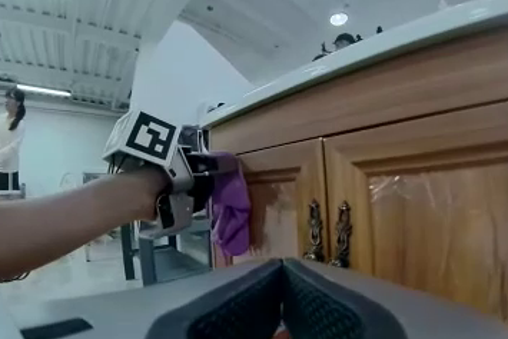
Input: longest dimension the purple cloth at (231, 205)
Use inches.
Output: It's 5.6 inches long.
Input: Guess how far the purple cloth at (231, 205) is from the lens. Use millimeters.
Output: Roughly 344 millimeters from the viewpoint.
